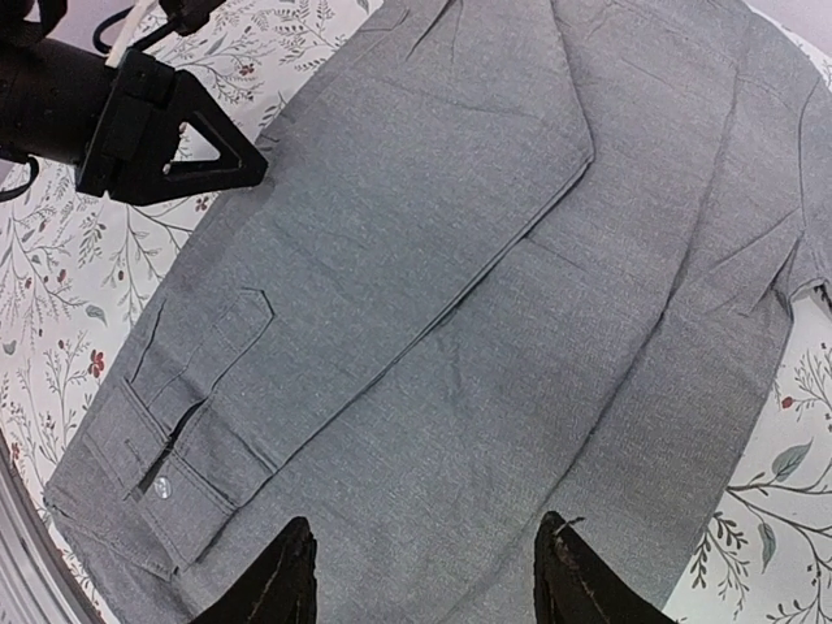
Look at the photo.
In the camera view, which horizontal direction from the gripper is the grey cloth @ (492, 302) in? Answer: right
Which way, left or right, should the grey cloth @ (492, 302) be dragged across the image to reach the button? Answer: left
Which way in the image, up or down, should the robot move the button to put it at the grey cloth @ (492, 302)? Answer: up
